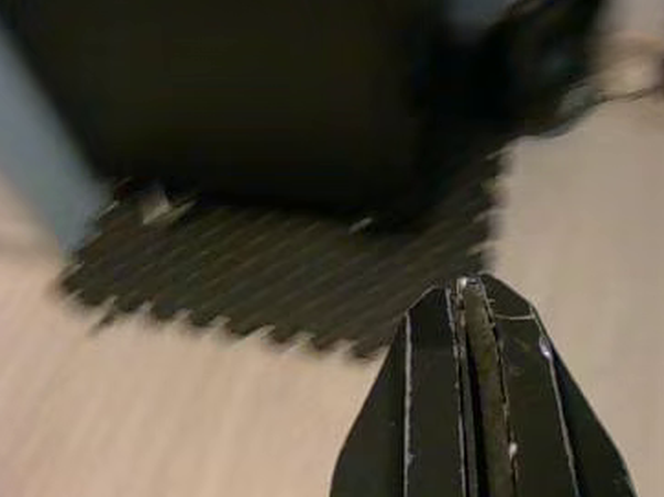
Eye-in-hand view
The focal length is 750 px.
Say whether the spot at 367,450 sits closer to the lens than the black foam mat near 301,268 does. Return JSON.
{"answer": true}
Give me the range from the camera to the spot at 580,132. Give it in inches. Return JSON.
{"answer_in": 39.9}
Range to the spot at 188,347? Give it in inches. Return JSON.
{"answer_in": 37.1}
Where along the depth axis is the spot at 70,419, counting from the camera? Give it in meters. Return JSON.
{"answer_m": 0.921}
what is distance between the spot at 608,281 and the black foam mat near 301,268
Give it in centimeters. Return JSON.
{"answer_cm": 38.0}
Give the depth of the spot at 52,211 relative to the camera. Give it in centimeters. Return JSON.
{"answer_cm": 98.5}
